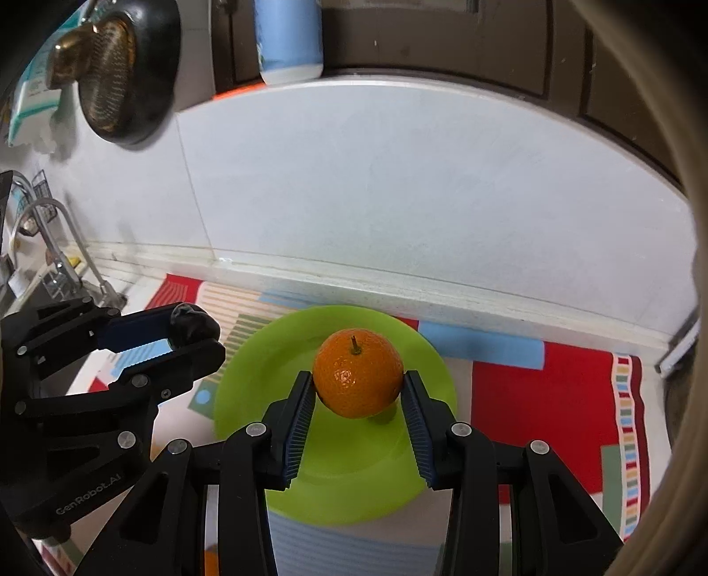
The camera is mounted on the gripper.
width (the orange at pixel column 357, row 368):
1.5 inches
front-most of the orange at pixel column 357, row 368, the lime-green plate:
The orange
